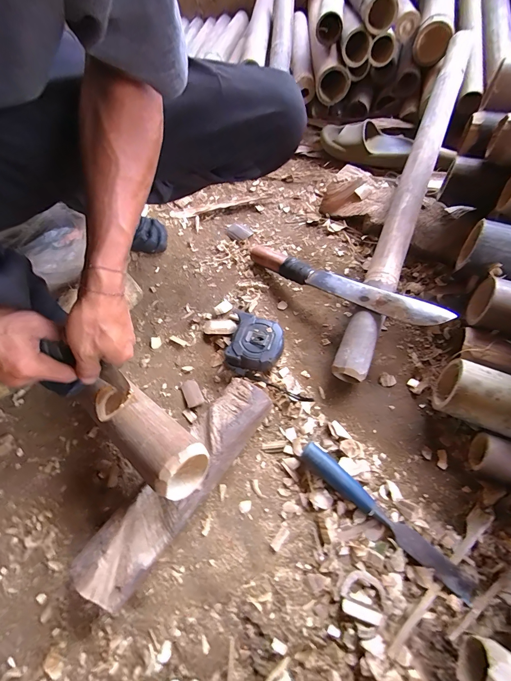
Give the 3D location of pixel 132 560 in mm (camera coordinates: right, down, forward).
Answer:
(-128, 229, 314)

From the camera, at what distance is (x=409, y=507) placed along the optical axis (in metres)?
0.362

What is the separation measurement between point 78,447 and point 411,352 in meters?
0.510

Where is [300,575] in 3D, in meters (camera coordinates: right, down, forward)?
(0.050, 0.262, 0.337)

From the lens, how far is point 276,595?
0.327 meters

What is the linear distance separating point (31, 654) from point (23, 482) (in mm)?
179

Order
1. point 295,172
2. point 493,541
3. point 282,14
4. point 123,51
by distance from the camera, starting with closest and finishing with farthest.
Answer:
point 123,51 < point 493,541 < point 295,172 < point 282,14

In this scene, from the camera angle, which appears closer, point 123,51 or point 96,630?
point 123,51

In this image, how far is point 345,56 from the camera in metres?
0.671

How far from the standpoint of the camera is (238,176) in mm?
458

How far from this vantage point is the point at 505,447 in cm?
35.0

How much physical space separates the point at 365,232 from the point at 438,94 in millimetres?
318

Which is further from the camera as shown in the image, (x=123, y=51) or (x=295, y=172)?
(x=295, y=172)

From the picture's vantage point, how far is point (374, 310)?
1.446ft

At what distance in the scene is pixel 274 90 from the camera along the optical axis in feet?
1.232

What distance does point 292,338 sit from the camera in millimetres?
498

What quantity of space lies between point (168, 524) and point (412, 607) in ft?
0.899

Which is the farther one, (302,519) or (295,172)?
(295,172)

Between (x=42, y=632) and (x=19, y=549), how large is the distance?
93mm

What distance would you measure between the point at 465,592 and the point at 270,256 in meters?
0.520

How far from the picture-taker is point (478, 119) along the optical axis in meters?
0.451

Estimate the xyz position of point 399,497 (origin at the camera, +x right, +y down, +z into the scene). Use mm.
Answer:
(176, 191, 368)

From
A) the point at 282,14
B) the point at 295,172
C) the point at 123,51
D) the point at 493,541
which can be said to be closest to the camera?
the point at 123,51
